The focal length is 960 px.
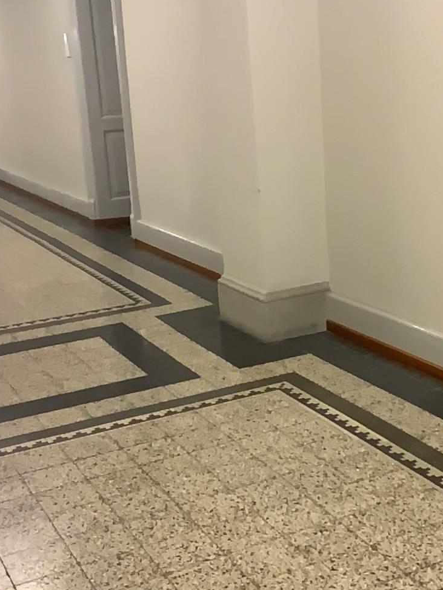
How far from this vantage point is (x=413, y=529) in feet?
9.93

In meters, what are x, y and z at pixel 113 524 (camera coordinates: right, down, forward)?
(-0.36, 0.76, 3.23)

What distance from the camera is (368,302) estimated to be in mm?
4888

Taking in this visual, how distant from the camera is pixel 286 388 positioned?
172 inches

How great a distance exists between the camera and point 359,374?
14.6 ft

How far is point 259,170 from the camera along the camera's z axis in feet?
16.0

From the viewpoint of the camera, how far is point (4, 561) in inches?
120

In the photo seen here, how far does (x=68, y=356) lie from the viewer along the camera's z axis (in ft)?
16.5

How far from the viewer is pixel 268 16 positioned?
4.81 meters

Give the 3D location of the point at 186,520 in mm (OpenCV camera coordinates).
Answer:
(-116, 752, 3229)

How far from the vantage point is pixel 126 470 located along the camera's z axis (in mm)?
3650
